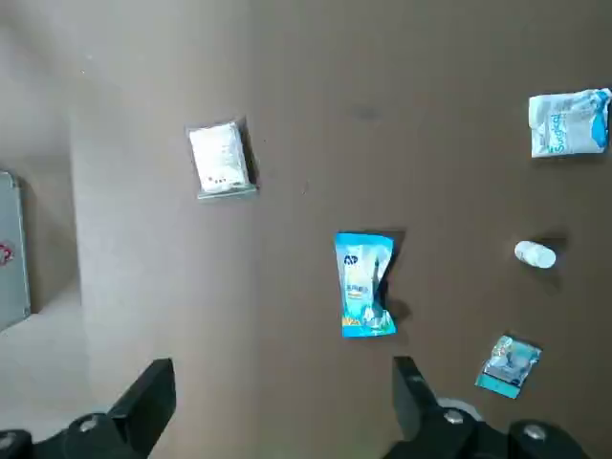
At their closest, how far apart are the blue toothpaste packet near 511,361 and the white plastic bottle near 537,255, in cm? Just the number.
13.1

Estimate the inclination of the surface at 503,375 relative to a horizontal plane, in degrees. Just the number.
6

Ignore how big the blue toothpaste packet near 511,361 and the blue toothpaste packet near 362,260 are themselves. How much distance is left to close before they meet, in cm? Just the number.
17.2

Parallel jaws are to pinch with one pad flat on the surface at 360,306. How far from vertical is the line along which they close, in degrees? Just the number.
25

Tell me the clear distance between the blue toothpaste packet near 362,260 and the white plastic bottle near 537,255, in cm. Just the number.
19.5

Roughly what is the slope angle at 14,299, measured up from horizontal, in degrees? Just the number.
88

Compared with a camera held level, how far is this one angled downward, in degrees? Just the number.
81

